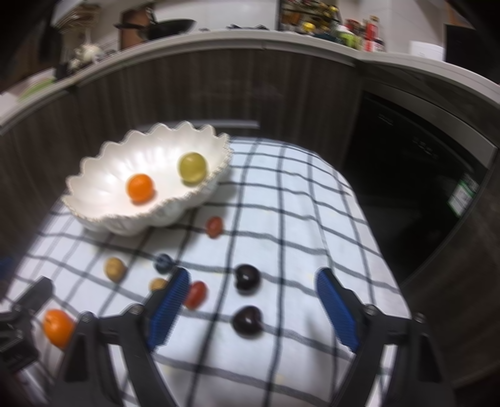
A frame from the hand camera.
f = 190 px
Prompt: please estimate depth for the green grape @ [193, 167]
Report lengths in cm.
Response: The green grape @ [193, 167] lies at roughly 27.3 cm from the camera.

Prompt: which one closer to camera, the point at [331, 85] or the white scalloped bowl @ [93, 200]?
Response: Between the point at [331, 85] and the white scalloped bowl @ [93, 200], the one closer to the camera is the white scalloped bowl @ [93, 200].

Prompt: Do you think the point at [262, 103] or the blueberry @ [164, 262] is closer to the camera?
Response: Of the point at [262, 103] and the blueberry @ [164, 262], the one in front from the camera's view is the blueberry @ [164, 262].

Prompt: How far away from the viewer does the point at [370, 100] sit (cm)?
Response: Along the camera's viewing axis, the point at [370, 100] is 50.0 cm out.

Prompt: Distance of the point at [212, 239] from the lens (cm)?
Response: The z-distance from the camera to the point at [212, 239] is 22.9 cm.

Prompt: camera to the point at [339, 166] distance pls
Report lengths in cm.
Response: From where the picture was taken, the point at [339, 166] is about 82.0 cm away.

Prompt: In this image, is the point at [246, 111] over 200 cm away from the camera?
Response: nope

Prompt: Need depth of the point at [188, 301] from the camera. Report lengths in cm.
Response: Measured from the camera, the point at [188, 301] is 16.0 cm away.

